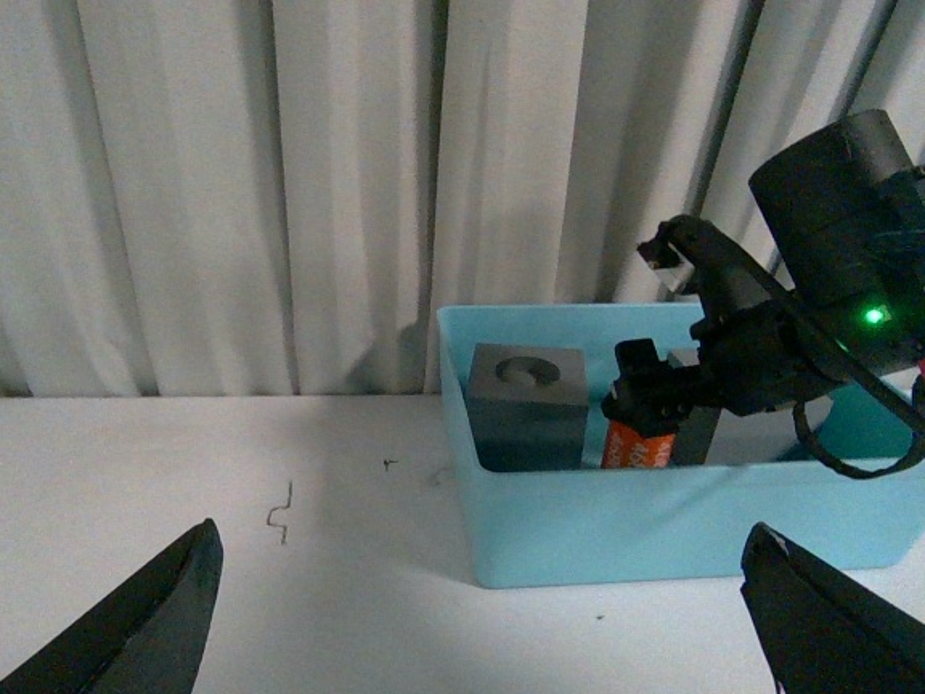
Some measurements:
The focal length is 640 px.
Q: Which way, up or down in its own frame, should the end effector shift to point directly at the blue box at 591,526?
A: down
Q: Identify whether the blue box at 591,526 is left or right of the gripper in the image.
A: right
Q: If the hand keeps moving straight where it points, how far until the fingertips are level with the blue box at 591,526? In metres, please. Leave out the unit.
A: 0.221
